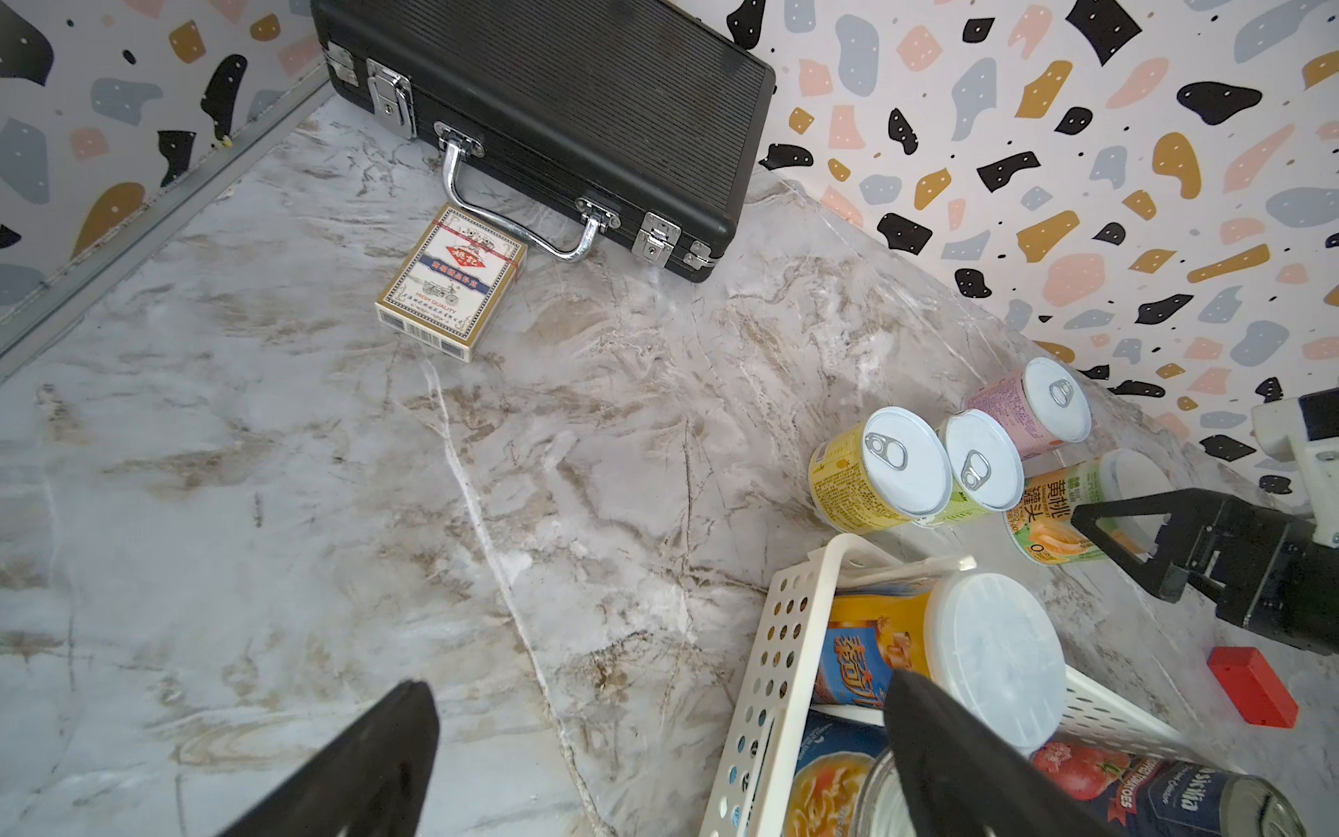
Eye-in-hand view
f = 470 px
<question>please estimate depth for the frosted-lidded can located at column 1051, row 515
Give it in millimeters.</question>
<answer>387 mm or so.</answer>
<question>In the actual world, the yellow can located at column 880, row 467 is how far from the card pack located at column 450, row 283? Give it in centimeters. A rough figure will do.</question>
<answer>I get 30 cm.</answer>
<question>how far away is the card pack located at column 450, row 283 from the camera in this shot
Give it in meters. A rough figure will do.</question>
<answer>Estimated at 0.30 m.</answer>
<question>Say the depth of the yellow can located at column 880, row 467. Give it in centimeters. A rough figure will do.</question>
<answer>31 cm, roughly.</answer>
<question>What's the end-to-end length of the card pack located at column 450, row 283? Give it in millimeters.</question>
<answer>Maybe 89 mm.</answer>
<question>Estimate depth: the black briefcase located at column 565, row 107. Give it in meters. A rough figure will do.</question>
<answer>I'd estimate 0.32 m.</answer>
